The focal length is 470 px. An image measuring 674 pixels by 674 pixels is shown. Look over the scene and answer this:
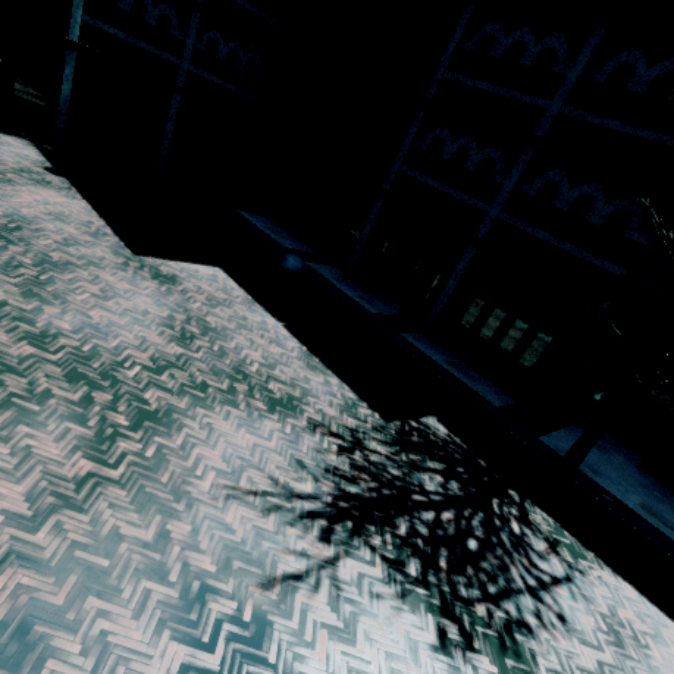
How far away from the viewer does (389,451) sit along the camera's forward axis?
8643mm

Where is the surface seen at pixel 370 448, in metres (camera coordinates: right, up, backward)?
(0.60, -2.07, -8.44)

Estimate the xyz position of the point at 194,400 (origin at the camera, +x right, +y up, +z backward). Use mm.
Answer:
(-2325, -1057, -7421)

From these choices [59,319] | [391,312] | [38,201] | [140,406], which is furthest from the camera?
[391,312]

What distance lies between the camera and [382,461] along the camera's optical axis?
823cm

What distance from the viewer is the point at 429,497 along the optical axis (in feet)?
25.9

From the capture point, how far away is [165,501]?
210 inches

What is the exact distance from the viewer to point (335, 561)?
5.68m

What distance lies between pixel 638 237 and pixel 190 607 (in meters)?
12.6

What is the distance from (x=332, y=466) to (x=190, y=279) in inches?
265

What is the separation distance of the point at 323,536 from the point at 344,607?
1.01 meters

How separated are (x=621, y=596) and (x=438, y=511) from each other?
3374mm

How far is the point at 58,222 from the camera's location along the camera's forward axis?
37.7ft

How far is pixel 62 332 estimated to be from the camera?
7490 mm

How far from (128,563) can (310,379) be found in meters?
5.81

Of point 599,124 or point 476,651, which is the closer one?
point 476,651

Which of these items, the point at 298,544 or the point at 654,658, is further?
the point at 654,658

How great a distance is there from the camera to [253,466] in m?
6.61

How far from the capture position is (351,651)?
466 cm

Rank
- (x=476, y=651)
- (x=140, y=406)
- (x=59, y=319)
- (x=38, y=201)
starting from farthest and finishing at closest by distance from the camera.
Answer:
(x=38, y=201) → (x=59, y=319) → (x=140, y=406) → (x=476, y=651)

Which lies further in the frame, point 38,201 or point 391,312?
point 391,312

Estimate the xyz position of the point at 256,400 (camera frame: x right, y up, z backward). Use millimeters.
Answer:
(-1452, -1164, -8223)

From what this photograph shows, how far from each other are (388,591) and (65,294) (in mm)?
7604
